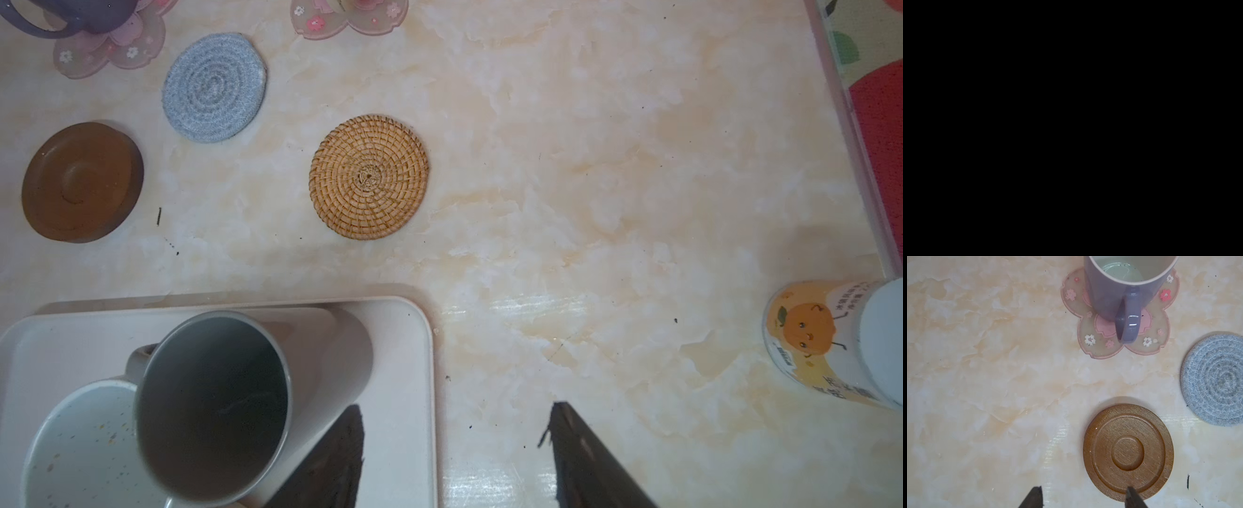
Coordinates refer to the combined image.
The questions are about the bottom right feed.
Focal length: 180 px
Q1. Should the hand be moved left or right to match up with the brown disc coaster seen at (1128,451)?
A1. Right

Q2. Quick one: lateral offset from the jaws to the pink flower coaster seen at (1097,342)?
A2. 2.3 cm to the right

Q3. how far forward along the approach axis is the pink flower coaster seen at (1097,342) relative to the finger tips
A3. 18.1 cm

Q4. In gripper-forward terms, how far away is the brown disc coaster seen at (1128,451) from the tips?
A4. 10.8 cm

